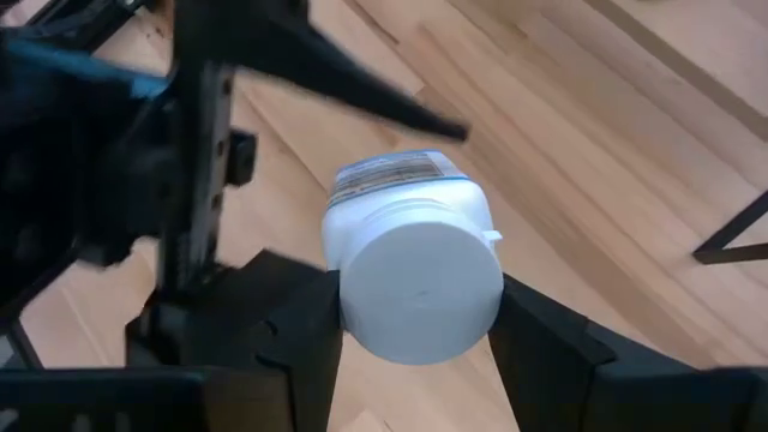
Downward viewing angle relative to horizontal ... 76°
